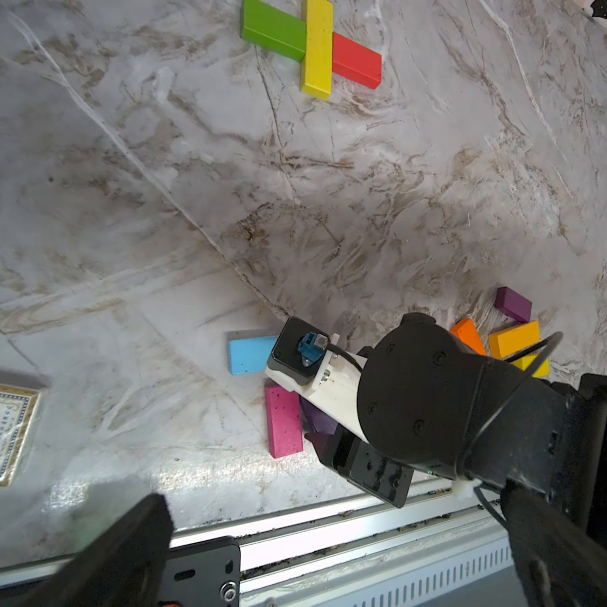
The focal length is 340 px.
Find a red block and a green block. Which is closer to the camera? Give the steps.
Red block: at (356, 61), depth ≈ 35.8 cm
Green block: at (272, 28), depth ≈ 31.6 cm
Comparison: 31.6 < 35.8
Closer to the camera: green block
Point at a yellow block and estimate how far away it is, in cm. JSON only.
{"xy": [319, 39], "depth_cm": 33.9}
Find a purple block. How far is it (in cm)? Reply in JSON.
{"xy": [512, 302], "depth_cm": 46.5}
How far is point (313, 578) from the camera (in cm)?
33.1
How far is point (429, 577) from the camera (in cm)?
40.1
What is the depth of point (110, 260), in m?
0.264
